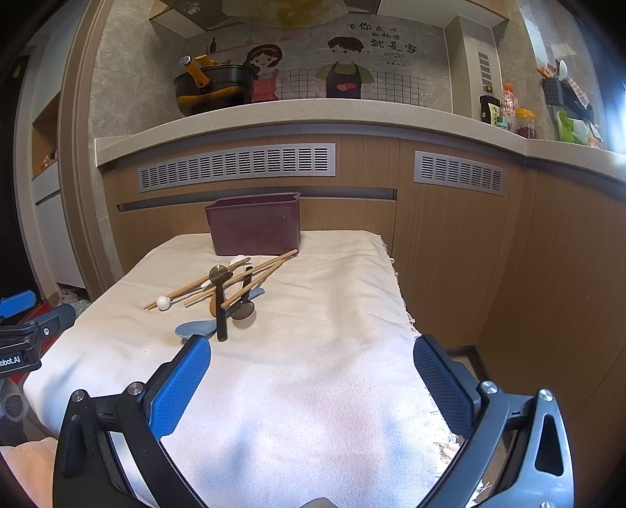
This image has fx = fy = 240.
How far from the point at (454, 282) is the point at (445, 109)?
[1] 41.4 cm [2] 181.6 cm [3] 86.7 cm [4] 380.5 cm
3
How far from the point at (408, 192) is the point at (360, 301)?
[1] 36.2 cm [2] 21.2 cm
1
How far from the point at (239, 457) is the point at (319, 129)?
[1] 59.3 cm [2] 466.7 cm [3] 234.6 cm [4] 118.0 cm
1
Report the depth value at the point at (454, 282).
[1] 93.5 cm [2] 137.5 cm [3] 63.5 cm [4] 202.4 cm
3
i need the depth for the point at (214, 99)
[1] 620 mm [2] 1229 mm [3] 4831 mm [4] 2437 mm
1
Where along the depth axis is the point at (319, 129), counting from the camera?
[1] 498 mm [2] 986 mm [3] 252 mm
1
